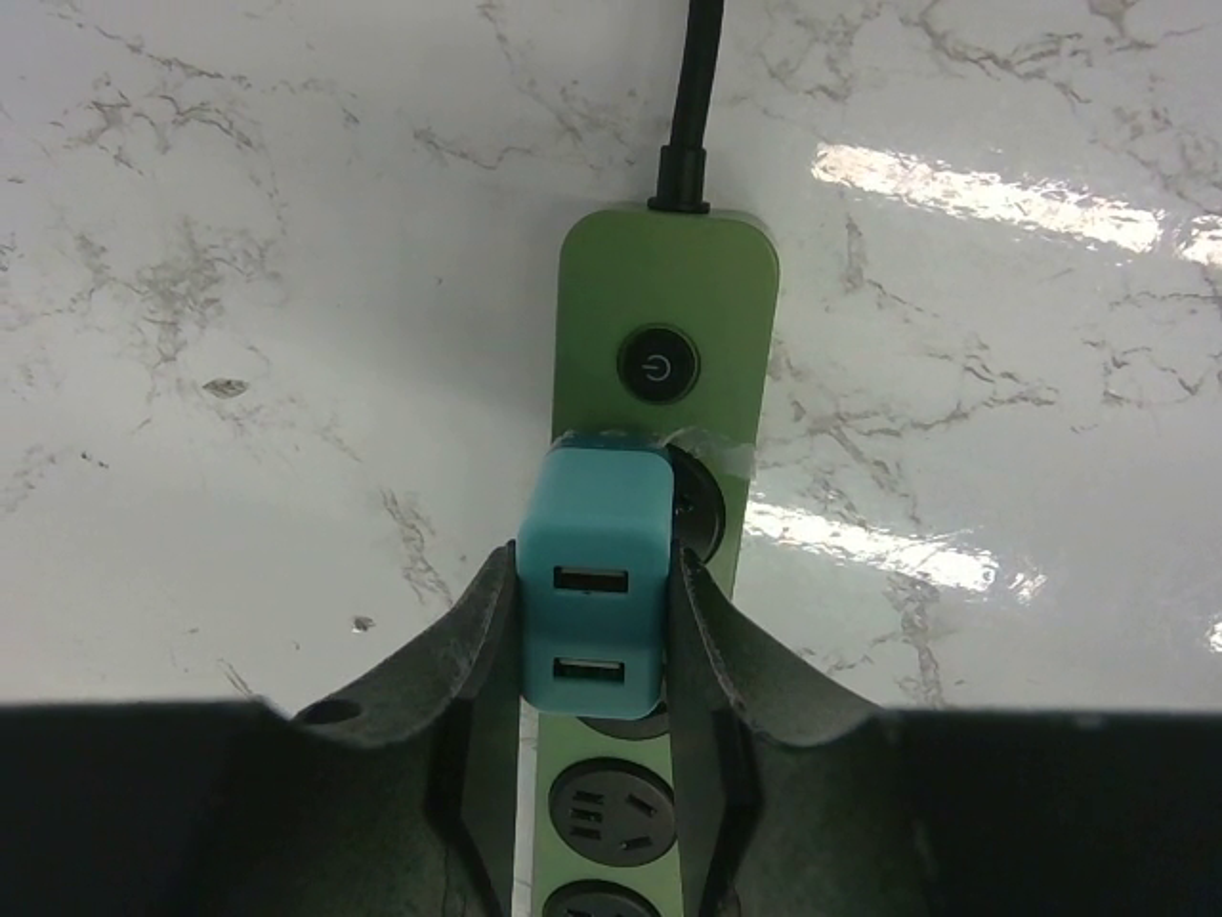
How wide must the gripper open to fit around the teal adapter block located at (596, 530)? 2.5 cm
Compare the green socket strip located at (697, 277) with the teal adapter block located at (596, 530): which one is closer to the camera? The teal adapter block
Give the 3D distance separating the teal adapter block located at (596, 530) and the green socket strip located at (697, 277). 5.8 cm
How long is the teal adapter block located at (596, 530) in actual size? 5.0 cm
